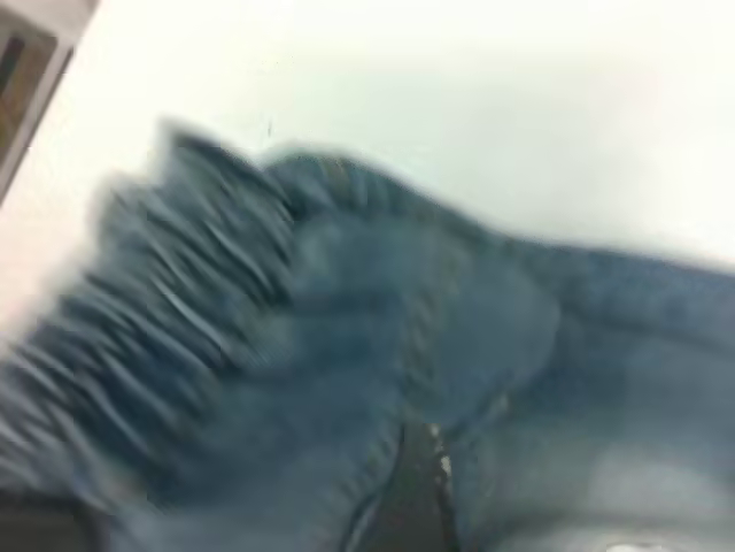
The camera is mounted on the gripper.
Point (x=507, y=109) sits 41.9 cm from the camera.
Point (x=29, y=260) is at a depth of 71.9 cm.
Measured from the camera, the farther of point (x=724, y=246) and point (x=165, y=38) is point (x=165, y=38).
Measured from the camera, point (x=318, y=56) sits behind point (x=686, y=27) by 16.0 cm.
